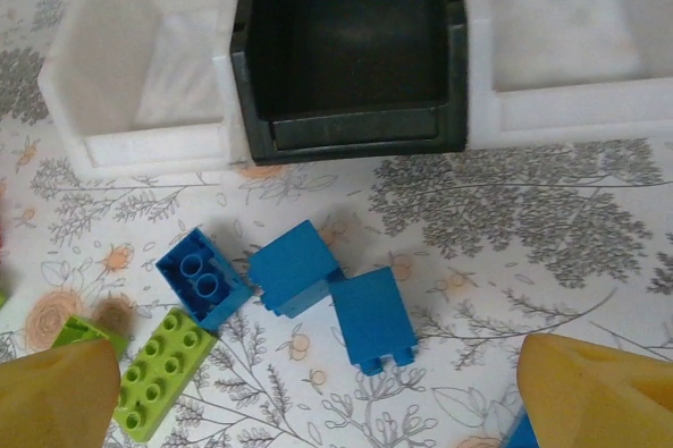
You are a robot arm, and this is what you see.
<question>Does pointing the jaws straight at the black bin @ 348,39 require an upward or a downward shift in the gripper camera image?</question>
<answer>up</answer>
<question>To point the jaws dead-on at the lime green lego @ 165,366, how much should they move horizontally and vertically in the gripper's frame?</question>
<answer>left: 7.9 cm / down: 11.2 cm</answer>
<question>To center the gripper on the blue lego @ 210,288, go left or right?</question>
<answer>left</answer>
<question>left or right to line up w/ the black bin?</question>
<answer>right</answer>
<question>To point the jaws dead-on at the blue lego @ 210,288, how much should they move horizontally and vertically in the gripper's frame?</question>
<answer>left: 5.8 cm / down: 8.4 cm</answer>
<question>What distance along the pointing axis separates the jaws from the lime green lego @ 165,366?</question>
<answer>10.4 cm</answer>
